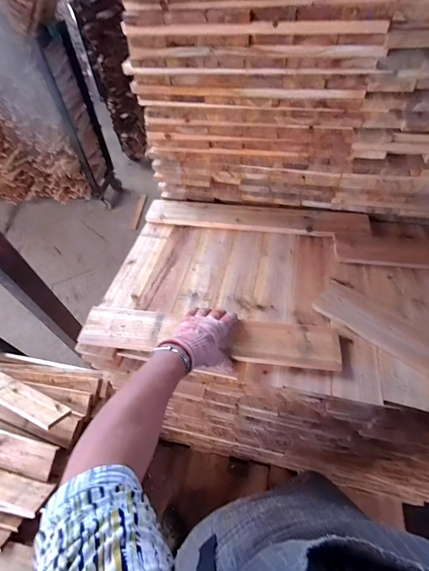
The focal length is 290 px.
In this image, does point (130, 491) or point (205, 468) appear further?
point (205, 468)

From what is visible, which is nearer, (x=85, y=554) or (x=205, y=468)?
(x=85, y=554)

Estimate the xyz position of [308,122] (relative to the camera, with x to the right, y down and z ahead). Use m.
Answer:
(0.208, -0.362, 0.652)

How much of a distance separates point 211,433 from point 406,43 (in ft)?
3.39

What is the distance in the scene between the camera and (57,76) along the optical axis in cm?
196.7

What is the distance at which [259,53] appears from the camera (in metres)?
0.57

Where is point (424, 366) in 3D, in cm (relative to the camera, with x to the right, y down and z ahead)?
(37.0, 14.3, 51.7)

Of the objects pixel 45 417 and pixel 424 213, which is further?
pixel 45 417

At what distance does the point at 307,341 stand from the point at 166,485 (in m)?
1.01

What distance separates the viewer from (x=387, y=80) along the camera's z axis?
56.4 cm

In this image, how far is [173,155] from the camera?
0.77 metres

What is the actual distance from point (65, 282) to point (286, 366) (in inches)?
84.29

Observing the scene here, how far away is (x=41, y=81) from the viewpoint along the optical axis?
1.93 m

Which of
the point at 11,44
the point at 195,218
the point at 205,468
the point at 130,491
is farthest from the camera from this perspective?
the point at 11,44

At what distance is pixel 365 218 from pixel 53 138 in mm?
2334

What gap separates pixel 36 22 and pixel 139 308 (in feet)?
6.87

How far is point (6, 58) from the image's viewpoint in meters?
1.84

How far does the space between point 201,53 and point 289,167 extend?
0.31 m

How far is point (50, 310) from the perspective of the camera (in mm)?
676

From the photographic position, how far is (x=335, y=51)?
0.54 metres

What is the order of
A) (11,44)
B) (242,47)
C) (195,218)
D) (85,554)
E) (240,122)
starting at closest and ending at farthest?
1. (85,554)
2. (242,47)
3. (240,122)
4. (195,218)
5. (11,44)

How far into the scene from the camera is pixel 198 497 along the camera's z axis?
1.16 meters

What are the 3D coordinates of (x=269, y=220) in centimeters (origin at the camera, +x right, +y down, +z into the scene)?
(14.6, -17.3, 77.8)
